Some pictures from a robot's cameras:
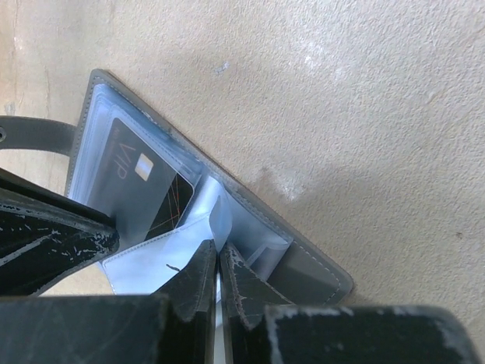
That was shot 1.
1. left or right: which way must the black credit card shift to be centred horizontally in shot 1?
right
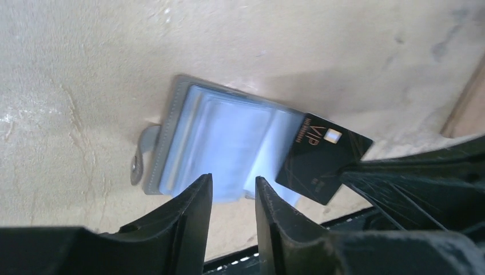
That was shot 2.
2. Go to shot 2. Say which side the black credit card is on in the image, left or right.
right
